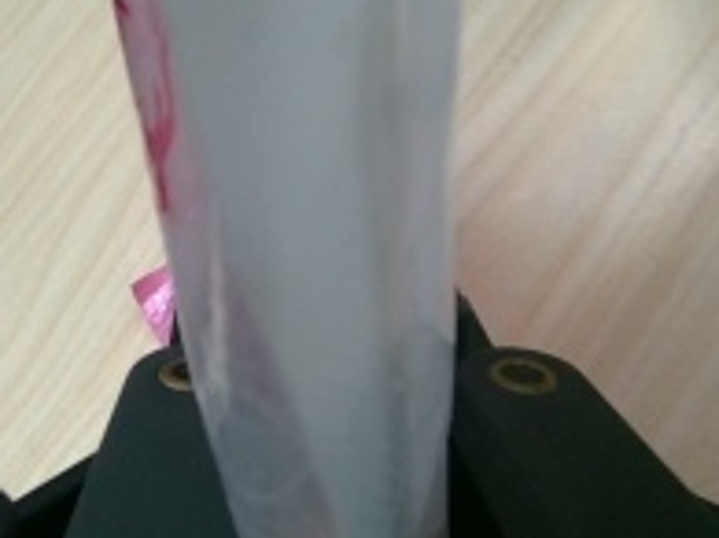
How far is pixel (672, 466) located from pixel (529, 440)?
(A) 0.88 m (B) 0.18 m (C) 0.40 m (D) 0.08 m
Answer: D
How far into the scene is pixel (138, 399), counting from the camera?
(A) 0.07 m (B) 0.02 m (C) 0.16 m (D) 0.03 m
Answer: A
For pixel (602, 429) and pixel (20, 112), which is farther from the camera?
(A) pixel (602, 429) (B) pixel (20, 112)
Answer: B
